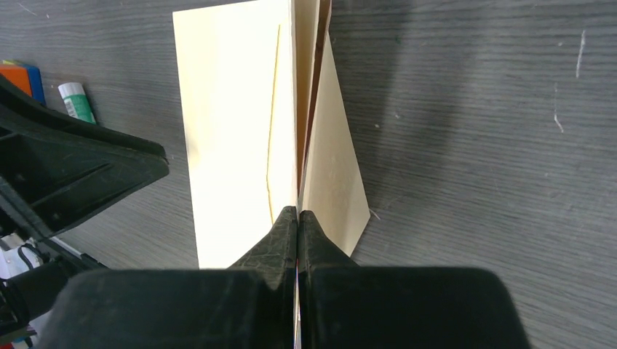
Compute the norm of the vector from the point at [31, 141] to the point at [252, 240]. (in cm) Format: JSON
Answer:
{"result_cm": 14.8}
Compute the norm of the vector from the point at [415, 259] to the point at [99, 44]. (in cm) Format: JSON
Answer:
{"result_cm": 31.5}
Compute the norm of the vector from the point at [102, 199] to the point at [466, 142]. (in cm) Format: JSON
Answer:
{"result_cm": 22.2}
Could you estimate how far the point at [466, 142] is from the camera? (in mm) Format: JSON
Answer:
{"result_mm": 148}
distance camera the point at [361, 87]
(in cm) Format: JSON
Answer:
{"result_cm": 16.7}
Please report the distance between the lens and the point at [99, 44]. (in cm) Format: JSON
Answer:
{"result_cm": 27.9}
